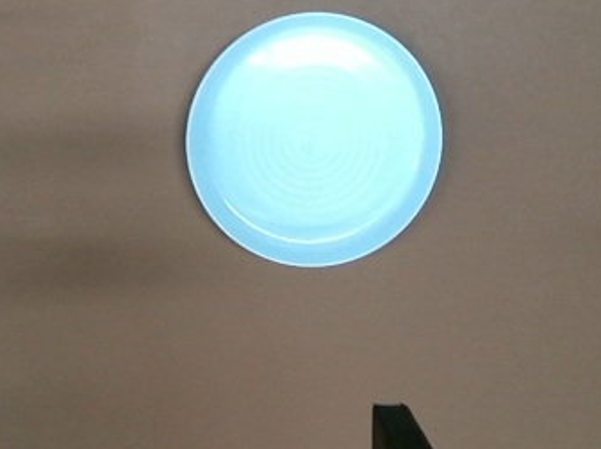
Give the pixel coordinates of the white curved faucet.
I can't tell, because I don't see any white curved faucet.
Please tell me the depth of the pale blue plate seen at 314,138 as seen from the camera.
510 mm
